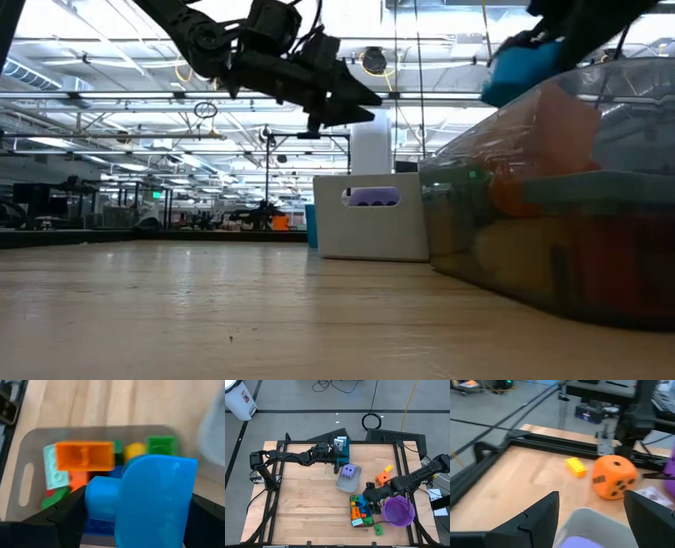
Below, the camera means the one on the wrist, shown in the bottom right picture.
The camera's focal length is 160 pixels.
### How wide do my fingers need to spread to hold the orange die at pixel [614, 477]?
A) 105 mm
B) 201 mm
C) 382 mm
A

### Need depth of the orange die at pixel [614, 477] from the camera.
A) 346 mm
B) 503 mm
A

